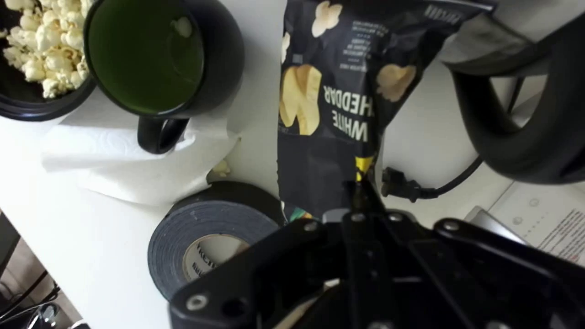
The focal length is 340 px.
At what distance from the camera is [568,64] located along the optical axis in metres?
0.138

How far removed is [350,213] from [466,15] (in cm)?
8.8

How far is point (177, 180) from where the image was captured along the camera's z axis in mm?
326

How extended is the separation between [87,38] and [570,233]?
18.64 inches

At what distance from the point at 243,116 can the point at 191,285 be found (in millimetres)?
263

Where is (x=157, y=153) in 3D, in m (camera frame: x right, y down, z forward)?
(-0.114, -0.010, 0.278)

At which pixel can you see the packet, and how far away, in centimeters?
[315,155], 17.6 centimeters

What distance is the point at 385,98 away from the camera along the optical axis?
0.147 m

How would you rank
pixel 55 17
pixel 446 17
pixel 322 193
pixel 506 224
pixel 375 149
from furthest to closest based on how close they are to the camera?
pixel 506 224 > pixel 55 17 > pixel 322 193 > pixel 375 149 > pixel 446 17

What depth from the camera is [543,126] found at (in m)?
0.155

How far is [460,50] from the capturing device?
0.189 metres

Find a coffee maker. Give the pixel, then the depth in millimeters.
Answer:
(539, 151), 159 millimeters

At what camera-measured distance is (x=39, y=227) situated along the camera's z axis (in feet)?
1.363

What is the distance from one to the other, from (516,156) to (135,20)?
26.8 cm

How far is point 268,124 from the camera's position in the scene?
341 millimetres

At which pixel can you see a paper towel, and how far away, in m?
[136,173], 0.341 m

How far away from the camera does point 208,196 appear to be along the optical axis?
31.8 centimetres

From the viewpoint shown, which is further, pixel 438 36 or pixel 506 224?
pixel 506 224

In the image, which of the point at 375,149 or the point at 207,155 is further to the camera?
the point at 207,155

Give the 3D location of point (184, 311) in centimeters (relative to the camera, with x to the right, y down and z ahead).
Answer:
(-2.7, 3.5, 8.1)
